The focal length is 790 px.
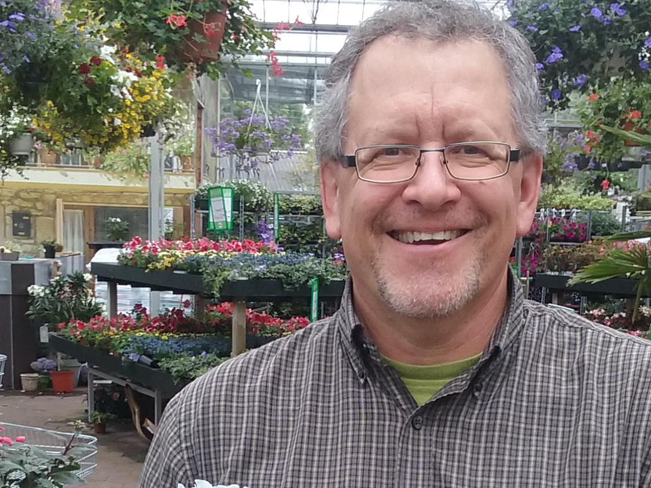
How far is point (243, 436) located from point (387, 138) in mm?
448

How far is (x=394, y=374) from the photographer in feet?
3.50

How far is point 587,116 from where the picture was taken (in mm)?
6230

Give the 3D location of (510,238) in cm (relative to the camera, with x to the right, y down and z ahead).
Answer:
(25, -1, 104)

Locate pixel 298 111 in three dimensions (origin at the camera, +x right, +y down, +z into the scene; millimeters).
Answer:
(-551, -2764, 16501)

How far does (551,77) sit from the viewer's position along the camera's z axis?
3.70 m

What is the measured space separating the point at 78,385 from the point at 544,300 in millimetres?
4900

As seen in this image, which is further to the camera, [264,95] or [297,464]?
[264,95]

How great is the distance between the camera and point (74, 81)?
12.6 ft

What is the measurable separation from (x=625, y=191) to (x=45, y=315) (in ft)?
34.8

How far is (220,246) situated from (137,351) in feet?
2.98

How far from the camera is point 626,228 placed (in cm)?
957

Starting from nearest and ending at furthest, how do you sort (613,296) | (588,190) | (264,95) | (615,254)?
1. (615,254)
2. (613,296)
3. (588,190)
4. (264,95)

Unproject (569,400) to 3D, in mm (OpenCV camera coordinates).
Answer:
(320, 206, 1027)

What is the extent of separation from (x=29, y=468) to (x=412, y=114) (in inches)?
68.7

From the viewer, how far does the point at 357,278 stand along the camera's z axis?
109 centimetres

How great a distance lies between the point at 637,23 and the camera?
351 cm

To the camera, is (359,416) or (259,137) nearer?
(359,416)

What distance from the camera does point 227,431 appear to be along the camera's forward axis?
1093mm

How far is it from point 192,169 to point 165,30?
1090 cm

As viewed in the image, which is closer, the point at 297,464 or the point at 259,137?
the point at 297,464

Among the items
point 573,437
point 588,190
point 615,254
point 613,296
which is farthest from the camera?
point 588,190

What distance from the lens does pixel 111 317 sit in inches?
256
